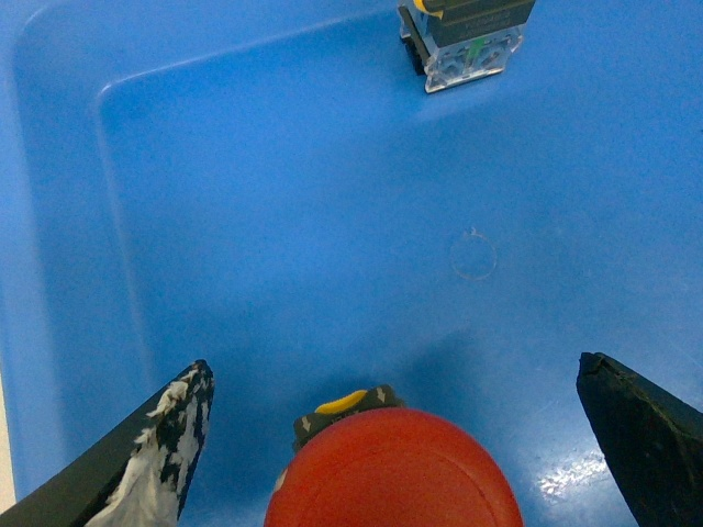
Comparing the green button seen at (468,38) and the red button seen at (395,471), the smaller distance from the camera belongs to the red button.
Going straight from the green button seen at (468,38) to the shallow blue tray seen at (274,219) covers 85 mm.
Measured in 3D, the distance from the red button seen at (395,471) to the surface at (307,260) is 86 mm.
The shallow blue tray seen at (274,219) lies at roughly 147 mm from the camera.
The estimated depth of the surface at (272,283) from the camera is 141 mm.
